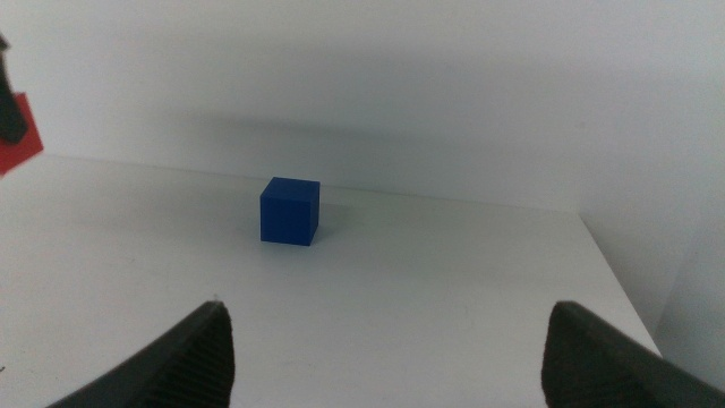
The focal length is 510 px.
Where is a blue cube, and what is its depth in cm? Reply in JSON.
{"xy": [288, 212], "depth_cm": 49.9}
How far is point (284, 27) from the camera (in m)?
0.591
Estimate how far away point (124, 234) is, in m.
0.516
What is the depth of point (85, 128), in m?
0.673
